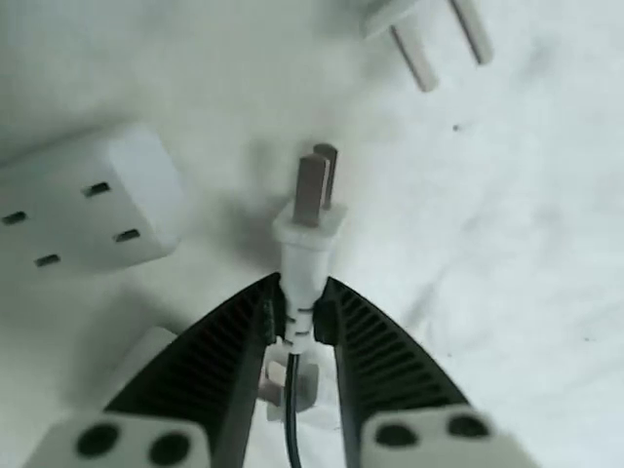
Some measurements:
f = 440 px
From the viewpoint of this photo, the white outlet socket at pixel (91, 204) is 12.0 centimeters away.
Depth-wise, the spot at pixel (419, 152) exceeds the spot at pixel (351, 405) by 2.9 centimeters.
Looking through the camera, the spot at pixel (604, 140) is about 11.1 centimeters away.
As the crow flies, the white outlet socket at pixel (91, 204) to the white two-prong plug at pixel (310, 227) is 6.0 centimeters.
The camera is separated from the white two-prong plug at pixel (310, 227) by 11.1 centimeters.
The distance from the camera to the spot at pixel (510, 233) comes out to 12.4 centimeters.
In this image, the depth of the spot at pixel (560, 198) is roughly 11.8 centimeters.
